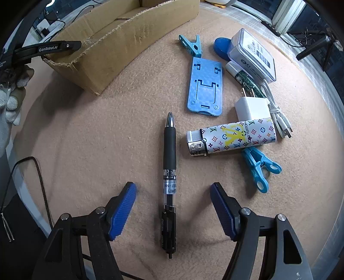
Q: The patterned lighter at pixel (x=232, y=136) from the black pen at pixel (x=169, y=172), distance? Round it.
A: The distance is about 6 centimeters.
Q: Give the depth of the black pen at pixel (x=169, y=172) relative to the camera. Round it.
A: Close to 11 centimeters.
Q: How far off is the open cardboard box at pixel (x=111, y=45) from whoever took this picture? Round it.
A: I'd say 9 centimeters.
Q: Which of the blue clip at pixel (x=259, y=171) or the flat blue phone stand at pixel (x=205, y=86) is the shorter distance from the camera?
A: The blue clip, I think.
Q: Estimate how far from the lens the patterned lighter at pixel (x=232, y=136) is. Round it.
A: I'd say 10 centimeters.
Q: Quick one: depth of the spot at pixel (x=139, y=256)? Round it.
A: The spot at pixel (x=139, y=256) sits about 11 centimeters away.
